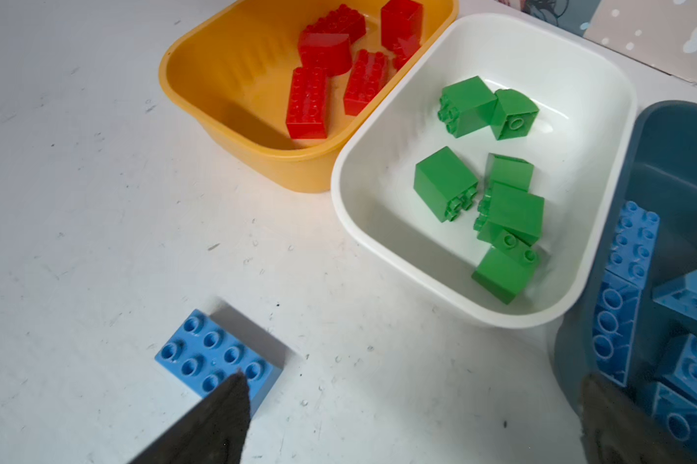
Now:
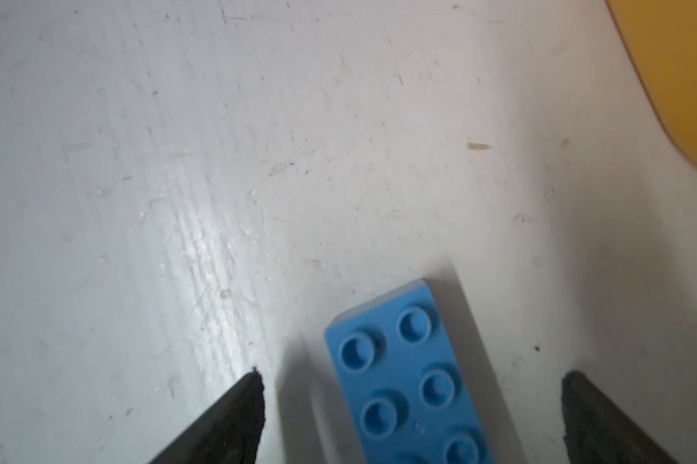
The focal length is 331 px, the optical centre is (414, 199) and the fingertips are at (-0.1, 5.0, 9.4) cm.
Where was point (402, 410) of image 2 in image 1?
[200, 359]
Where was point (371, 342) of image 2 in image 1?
[176, 344]
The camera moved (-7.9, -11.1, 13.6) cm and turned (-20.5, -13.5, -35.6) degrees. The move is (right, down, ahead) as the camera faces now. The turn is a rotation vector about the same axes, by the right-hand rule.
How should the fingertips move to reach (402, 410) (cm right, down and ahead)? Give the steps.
Same point in image 1: (200, 359)
Lens distortion: small
With the camera's turn undone = (200, 359) rotated by (20.5, 13.5, 35.6) degrees = (289, 120)
Parallax in y = 120 - 410 = -290 px
Pixels from centre = 120 - 199 = -79 px
Depth = (focal length · move down - pixels from centre · move ahead) / parallax = (331 · (-11.1) - (-79) · 13.6) / (-290) = (-3674.1 - (-1074.4)) / (-290) = -2599.7 / (-290) = 9.0 cm
Right of the camera ≈ -0.3 cm
Down from the camera ≈ 5.4 cm
From the fingertips = (right, down, depth) - fingertips = (-0.3, 5.4, 9.0) - (-0.1, 5.0, 9.4) = (-0.2, 0.4, -0.4) cm
Between the fingers? yes
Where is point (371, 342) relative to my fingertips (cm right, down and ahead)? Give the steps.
Same point in image 1: (176, 344)
Lens distortion: small
With the camera's turn undone = (176, 344) rotated by (20.5, 13.5, 35.6) degrees = (278, 97)
Parallax in y = 97 - 342 = -245 px
Pixels from centre = 97 - 199 = -102 px
Depth = (focal length · move down - pixels from centre · move ahead) / parallax = (331 · (-11.1) - (-102) · 13.6) / (-245) = (-3674.1 - (-1387.2)) / (-245) = -2286.9 / (-245) = 9.3 cm
Right of the camera ≈ -1.2 cm
Down from the camera ≈ 3.8 cm
From the fingertips = (right, down, depth) - fingertips = (-1.2, 3.8, 9.3) - (-0.1, 5.0, 9.4) = (-1.1, -1.2, -0.1) cm
Between the fingers? maybe
